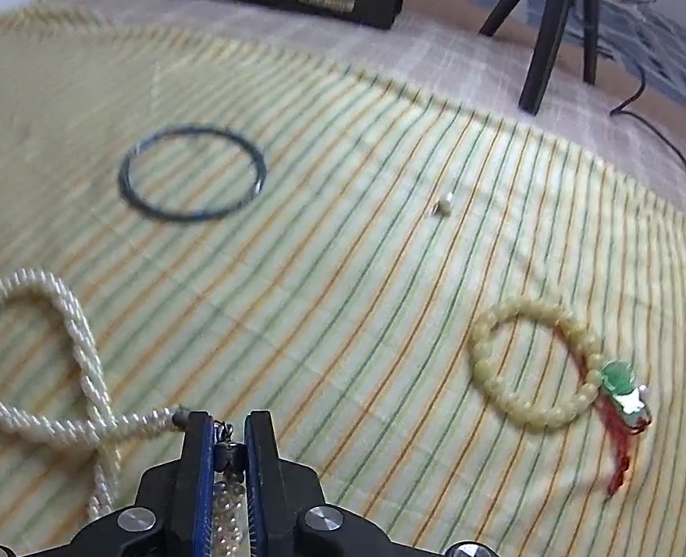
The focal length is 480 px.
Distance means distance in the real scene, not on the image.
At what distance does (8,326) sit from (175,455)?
0.087 meters

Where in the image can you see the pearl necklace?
[35,345]

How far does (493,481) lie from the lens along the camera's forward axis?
14.8 centimetres

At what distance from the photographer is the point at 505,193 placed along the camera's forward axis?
24.4 centimetres

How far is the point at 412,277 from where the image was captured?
7.74 inches

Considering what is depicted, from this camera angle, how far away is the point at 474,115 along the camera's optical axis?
0.289 m

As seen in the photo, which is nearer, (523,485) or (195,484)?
(195,484)

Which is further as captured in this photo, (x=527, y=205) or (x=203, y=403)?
(x=527, y=205)

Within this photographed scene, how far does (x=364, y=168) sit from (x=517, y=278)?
92 millimetres

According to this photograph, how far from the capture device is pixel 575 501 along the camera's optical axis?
14.7 cm

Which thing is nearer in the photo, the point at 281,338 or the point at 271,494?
the point at 271,494

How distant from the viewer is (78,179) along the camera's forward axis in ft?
0.669

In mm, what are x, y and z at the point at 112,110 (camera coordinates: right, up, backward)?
(-128, 100, -242)

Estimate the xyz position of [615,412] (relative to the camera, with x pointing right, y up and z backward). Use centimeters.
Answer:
(11.5, -5.1, -17.0)

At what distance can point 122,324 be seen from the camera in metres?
0.162

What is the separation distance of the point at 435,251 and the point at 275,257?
0.230 feet

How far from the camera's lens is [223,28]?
0.329 meters

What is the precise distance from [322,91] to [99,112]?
133mm
